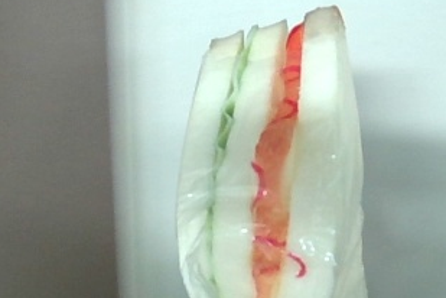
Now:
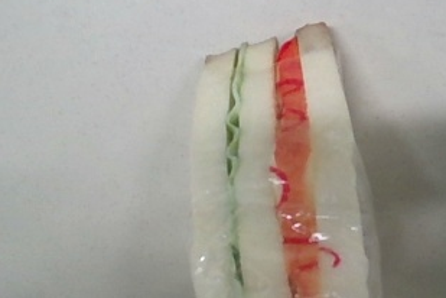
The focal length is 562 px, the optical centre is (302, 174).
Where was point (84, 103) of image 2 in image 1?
hidden
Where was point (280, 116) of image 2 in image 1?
moved
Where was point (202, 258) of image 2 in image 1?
moved
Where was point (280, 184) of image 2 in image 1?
moved
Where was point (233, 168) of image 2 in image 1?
moved
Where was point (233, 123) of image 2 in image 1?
moved
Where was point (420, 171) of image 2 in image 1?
out of view
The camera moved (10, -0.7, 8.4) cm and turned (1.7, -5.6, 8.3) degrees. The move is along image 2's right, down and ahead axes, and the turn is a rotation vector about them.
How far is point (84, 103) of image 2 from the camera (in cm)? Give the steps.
In image 1: hidden, so can't triangulate
Depth by eye ~ 21.2 cm
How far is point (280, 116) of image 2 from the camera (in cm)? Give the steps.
In image 1: it moved, so can't triangulate
Depth by eye ~ 15.3 cm
